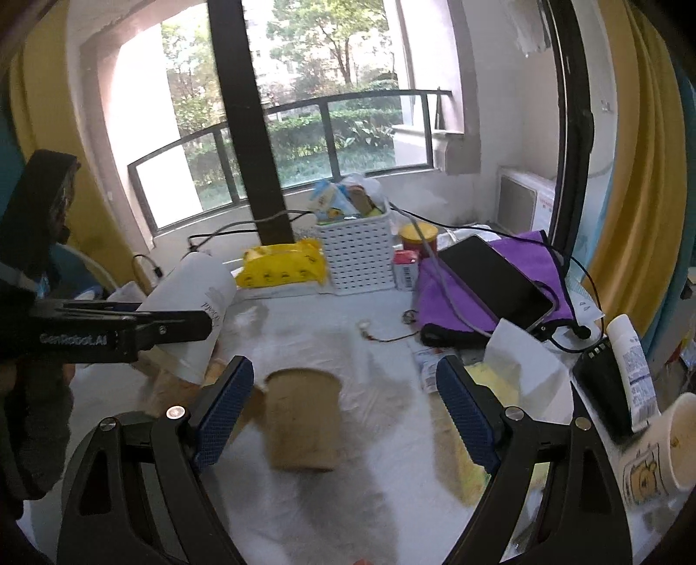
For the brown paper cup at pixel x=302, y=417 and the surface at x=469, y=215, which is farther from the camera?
the surface at x=469, y=215
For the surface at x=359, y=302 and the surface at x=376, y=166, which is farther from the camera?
the surface at x=376, y=166
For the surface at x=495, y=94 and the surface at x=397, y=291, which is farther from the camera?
the surface at x=495, y=94
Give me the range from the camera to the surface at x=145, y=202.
1.61 m
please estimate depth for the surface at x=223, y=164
1.65 m
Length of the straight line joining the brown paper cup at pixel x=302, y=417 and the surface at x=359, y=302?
0.22 m
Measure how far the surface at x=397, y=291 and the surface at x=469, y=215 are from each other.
2.02 m
